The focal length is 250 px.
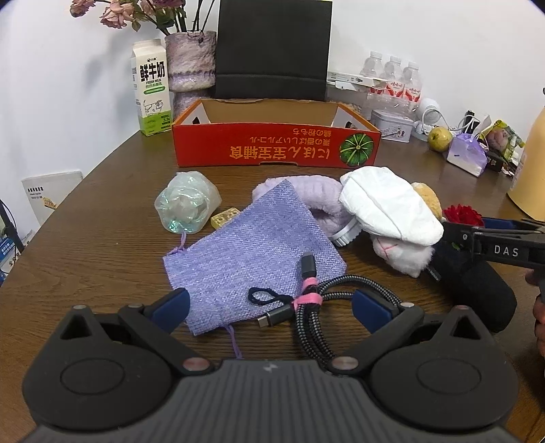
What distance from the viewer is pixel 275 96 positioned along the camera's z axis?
52.7 centimetres

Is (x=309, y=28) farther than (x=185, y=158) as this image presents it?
Yes

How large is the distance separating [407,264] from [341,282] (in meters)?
0.064

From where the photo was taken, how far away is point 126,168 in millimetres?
384

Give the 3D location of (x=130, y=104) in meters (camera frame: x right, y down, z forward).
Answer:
(-0.417, -0.367, 0.611)

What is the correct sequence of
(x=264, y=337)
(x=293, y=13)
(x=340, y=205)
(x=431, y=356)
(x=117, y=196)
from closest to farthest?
(x=431, y=356)
(x=264, y=337)
(x=340, y=205)
(x=117, y=196)
(x=293, y=13)

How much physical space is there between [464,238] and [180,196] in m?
0.256

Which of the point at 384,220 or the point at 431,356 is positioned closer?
the point at 431,356

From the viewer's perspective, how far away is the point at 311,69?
48.2 centimetres

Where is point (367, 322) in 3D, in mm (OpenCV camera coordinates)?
(50, 48, 117)

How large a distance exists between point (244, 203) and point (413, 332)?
25.0 cm

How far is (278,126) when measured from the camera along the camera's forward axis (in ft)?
1.132

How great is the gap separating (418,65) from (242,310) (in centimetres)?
79.4

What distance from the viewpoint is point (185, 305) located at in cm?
12.7

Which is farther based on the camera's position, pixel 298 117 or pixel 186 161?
pixel 298 117

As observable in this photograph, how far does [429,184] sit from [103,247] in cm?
49.9

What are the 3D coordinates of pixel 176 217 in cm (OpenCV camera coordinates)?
(-9.3, -1.0, 24.0)

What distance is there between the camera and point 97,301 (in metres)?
0.180

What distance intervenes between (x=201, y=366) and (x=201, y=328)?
11.4 cm

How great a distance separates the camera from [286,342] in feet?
0.551

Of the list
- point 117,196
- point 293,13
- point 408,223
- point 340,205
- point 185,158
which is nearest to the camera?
point 408,223

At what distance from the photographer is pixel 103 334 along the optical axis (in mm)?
65

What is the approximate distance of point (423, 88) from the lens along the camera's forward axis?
586 millimetres
